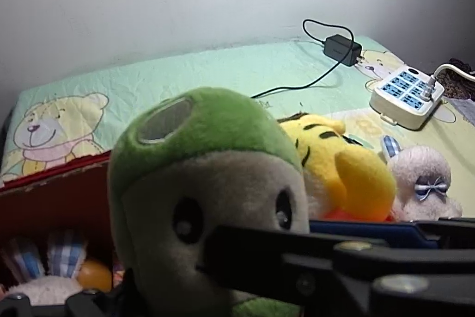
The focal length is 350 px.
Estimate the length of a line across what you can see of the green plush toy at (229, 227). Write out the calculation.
Physical size: about 6.8 cm
Endpoints: (113, 235), (308, 222)
Apparent size = sqrt((308 - 113)^2 + (235 - 222)^2) = 195 px
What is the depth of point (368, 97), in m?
0.535
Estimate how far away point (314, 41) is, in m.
0.666
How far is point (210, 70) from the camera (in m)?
0.554
